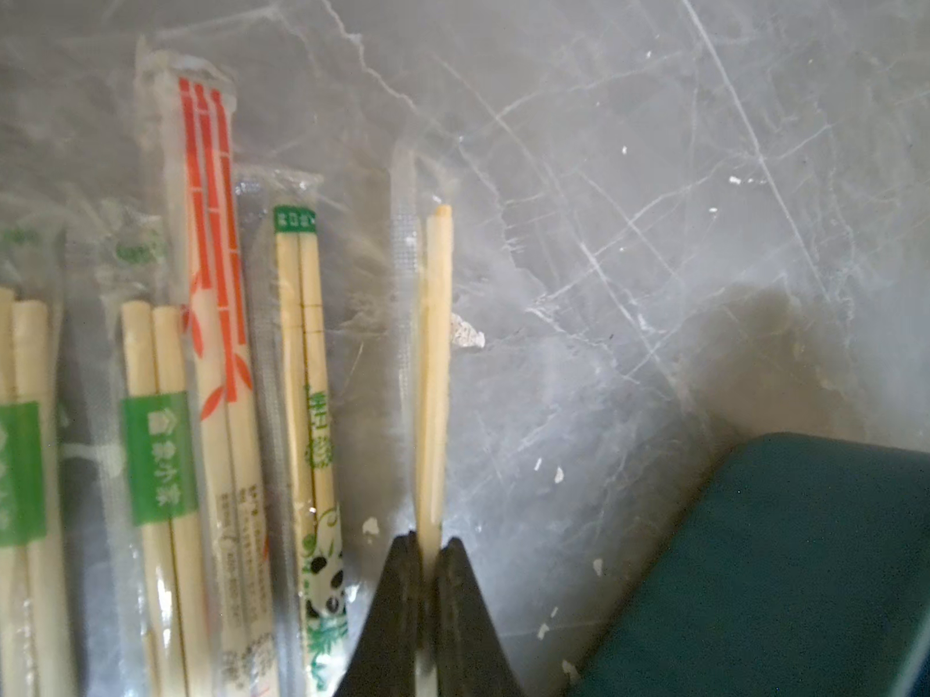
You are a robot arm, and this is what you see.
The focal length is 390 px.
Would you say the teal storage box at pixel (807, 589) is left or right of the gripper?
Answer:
right
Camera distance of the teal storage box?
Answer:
around 4.1 inches
